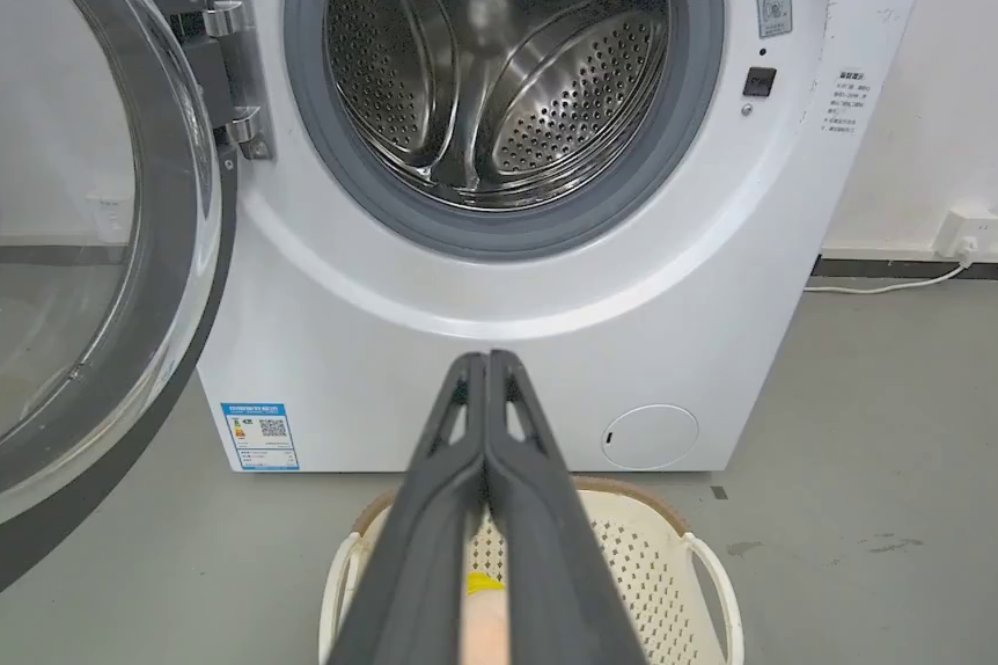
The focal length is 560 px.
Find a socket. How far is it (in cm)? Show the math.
Pixel: (971, 224)
Edge pixels: (947, 257), (980, 206)
Apparent size = sqrt((980 - 947)**2 + (257 - 206)**2) = 61 px
True size ~ 11.5 cm
Depth = focal length * true size / apparent size = 560 * 11.5 / 61 = 105.6 cm
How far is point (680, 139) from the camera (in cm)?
47.5
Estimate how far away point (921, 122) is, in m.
0.991
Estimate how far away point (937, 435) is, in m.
0.815
